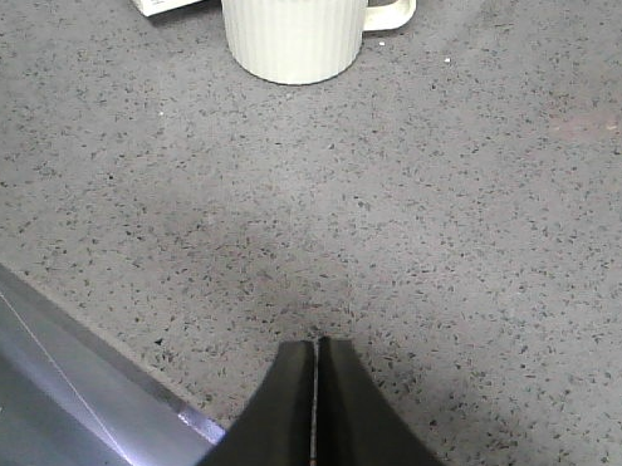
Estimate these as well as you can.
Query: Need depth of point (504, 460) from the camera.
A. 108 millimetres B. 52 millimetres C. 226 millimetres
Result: C. 226 millimetres
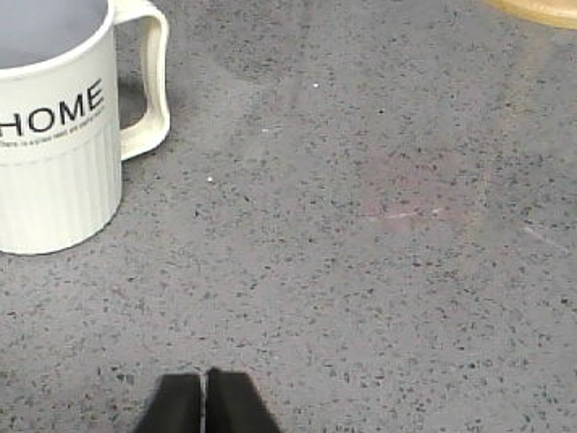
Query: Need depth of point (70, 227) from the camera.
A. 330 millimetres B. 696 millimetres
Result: A. 330 millimetres
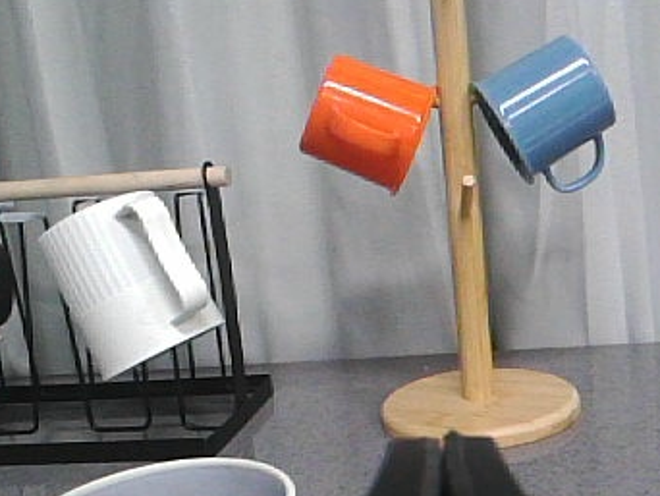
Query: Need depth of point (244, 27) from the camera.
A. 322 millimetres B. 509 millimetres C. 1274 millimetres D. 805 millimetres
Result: D. 805 millimetres
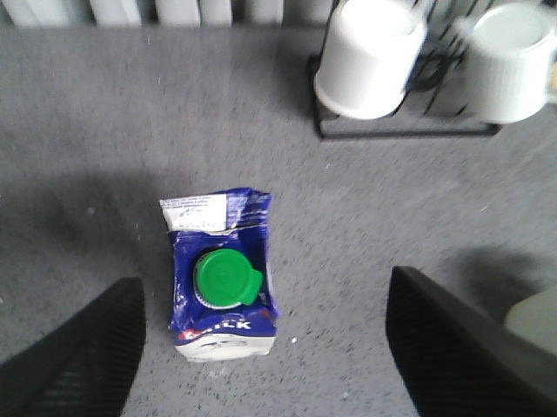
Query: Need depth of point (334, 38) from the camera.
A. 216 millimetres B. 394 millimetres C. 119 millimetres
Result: B. 394 millimetres
